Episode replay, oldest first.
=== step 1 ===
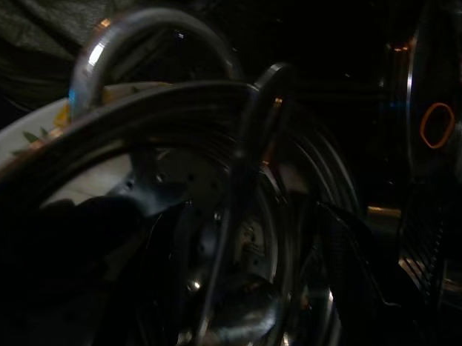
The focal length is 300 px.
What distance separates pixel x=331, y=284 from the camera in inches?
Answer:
3.9
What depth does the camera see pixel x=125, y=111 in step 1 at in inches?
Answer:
3.8
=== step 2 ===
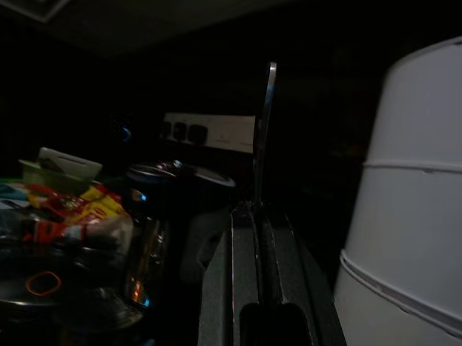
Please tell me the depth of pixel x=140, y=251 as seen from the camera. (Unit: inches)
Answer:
17.1
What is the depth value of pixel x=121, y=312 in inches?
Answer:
16.8
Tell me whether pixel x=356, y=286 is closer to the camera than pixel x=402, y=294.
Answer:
Nope.
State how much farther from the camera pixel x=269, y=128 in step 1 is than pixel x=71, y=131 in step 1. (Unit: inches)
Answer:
1.5
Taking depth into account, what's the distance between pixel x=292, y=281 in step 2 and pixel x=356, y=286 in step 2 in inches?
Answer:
9.4
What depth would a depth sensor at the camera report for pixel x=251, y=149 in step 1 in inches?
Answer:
5.0
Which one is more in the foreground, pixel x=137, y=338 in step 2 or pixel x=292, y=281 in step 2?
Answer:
pixel x=292, y=281 in step 2
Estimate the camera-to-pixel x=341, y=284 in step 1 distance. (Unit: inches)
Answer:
3.5
